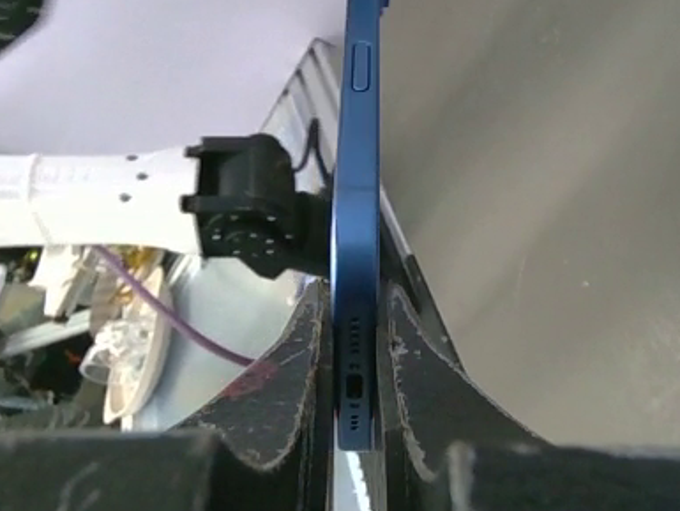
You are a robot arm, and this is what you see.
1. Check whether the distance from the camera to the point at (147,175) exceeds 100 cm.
no
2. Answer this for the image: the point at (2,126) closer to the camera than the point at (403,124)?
no
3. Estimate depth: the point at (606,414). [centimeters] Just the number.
34
